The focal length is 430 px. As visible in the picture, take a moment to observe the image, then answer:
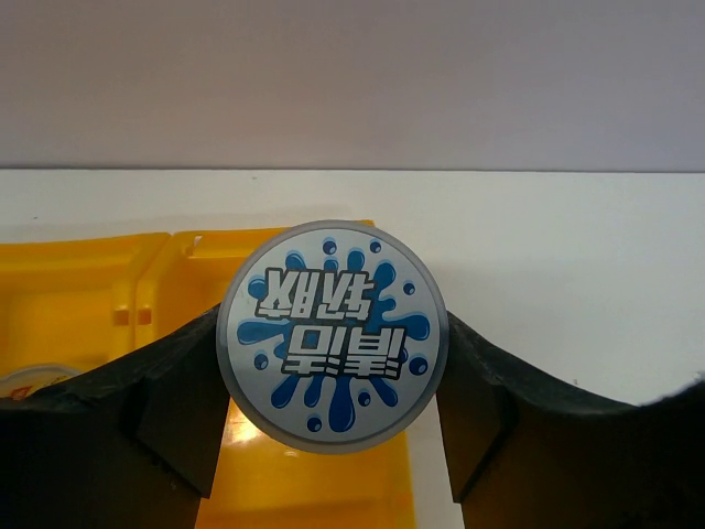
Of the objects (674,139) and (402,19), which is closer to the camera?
(402,19)

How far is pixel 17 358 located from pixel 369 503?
0.751 ft

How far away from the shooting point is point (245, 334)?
11.5 cm

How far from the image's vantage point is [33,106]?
0.232 meters

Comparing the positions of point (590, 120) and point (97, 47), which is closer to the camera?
point (97, 47)

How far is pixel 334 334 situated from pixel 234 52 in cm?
14.6

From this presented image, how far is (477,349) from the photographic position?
4.00 inches

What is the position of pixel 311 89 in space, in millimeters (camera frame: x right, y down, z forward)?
(-21, -91, 220)

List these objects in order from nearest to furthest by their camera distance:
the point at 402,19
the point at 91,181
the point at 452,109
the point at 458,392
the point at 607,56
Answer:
the point at 458,392
the point at 402,19
the point at 607,56
the point at 452,109
the point at 91,181

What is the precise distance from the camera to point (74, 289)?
0.869 ft

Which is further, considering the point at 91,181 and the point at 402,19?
the point at 91,181

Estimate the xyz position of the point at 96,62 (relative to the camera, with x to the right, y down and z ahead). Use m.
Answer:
(-0.119, -0.096, 0.199)

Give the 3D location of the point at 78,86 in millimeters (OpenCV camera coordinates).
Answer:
(-138, -92, 216)

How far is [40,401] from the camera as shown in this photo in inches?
2.52

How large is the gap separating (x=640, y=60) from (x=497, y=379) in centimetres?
19.5

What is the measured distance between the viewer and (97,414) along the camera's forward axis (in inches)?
2.62

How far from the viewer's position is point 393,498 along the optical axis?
0.214 meters

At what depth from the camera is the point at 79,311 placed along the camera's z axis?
10.56 inches

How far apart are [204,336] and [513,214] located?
0.247 metres

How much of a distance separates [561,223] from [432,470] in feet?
0.611

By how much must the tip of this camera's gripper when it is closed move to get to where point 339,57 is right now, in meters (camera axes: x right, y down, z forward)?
(0.000, -0.113, 0.047)

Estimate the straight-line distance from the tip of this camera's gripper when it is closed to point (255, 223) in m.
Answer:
0.161

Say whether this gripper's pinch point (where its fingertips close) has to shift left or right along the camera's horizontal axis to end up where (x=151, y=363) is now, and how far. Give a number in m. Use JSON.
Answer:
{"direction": "left", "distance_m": 0.037}

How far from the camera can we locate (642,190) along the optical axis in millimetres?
309

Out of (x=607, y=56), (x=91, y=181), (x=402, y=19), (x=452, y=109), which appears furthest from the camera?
(x=91, y=181)

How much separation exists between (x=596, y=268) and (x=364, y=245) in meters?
0.237

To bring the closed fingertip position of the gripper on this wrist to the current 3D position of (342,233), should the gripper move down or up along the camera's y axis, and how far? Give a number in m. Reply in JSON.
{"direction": "up", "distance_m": 0.027}
